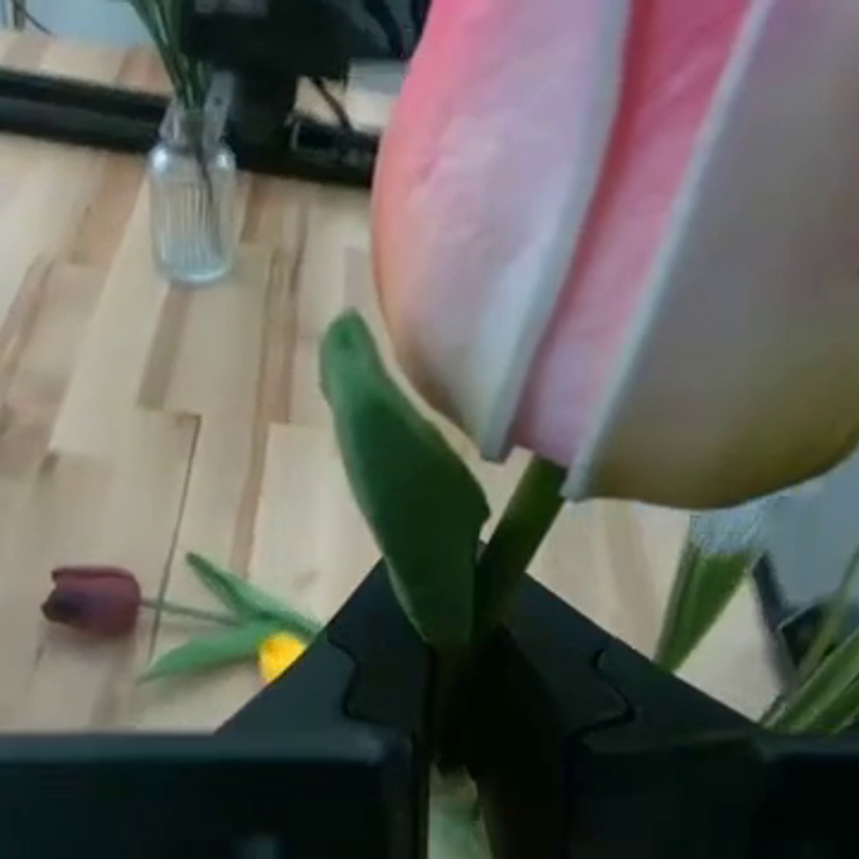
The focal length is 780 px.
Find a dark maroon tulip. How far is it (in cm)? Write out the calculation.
Position in the image: (91, 604)
Edges: (53, 590), (140, 607)
Apparent size = √((140 − 53)² + (607 − 590)²) = 89 px
True size ≈ 4.5 cm
Distance = focal length × true size ÷ apparent size = 780 × 4.5 ÷ 89 = 39.4 cm
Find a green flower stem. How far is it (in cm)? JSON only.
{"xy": [538, 499], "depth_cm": 7.7}
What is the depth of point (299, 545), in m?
0.465
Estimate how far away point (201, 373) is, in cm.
53.7
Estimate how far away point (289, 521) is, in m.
0.473
